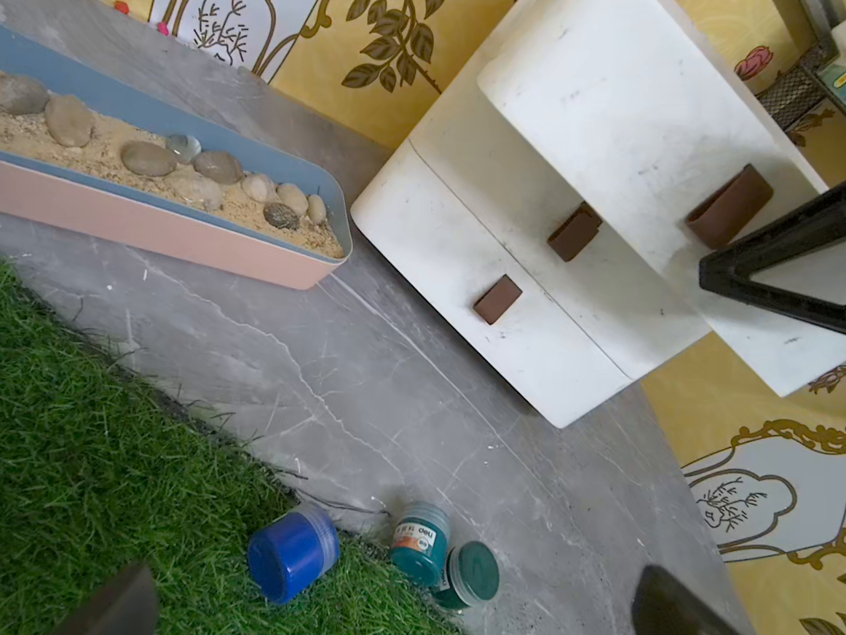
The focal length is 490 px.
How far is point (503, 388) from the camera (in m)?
0.48
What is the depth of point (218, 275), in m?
0.33
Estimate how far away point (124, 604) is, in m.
0.09
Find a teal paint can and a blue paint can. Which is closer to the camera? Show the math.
Teal paint can: pixel (424, 526), depth ~ 29.5 cm
Blue paint can: pixel (293, 551), depth ~ 22.8 cm
Depths: 22.8 < 29.5
Answer: blue paint can
